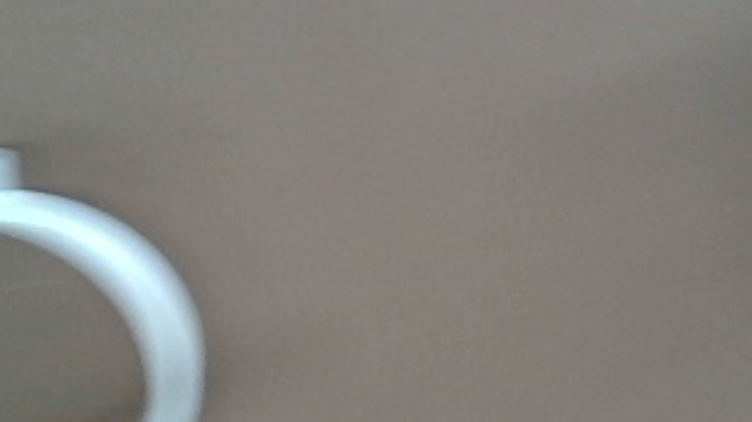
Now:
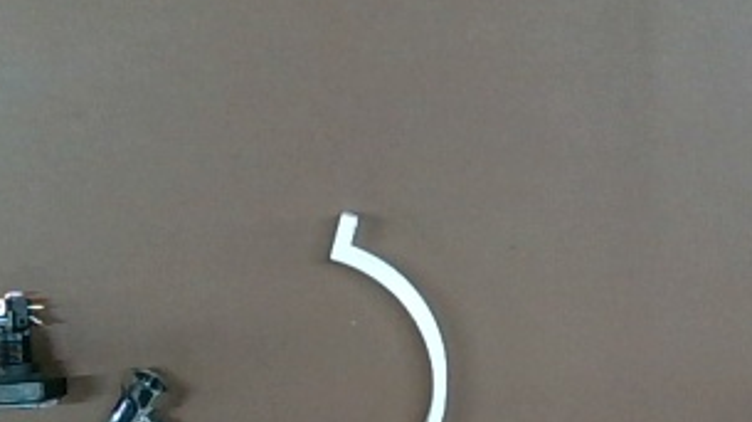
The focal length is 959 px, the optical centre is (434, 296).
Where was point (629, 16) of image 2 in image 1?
out of view
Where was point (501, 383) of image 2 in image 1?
[250, 306]
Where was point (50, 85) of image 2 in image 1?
out of view
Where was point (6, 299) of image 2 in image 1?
out of view
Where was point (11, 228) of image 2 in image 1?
out of view
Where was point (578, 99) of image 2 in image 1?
out of view
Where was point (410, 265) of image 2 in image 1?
[84, 192]
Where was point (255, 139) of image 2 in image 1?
out of view
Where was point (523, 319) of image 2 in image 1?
[255, 222]
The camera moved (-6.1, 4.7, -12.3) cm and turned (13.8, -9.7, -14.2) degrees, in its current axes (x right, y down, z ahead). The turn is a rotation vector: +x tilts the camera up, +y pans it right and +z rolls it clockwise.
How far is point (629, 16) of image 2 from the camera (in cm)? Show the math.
Match in image 1: out of view, so can't triangulate
Estimated depth ≈ 51.7 cm
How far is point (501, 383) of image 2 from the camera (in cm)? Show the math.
Match in image 1: (250, 306)
Lens distortion: small
Without the rotation = (250, 306) rotated by (-13.8, 9.7, 14.2) degrees = (385, 511)
Disparity in y = 511 − 383 = 128 px
Pixels from centre = 511 − 296 = 215 px
Depth = (focal length × move down − pixels from centre × move ahead) ÷ disparity = (959 × 4.7 − 215 × (-12.3)) ÷ 128 = (4507.3 − (-2644.5)) ÷ 128 = 7151.8 ÷ 128 = 55.9 cm
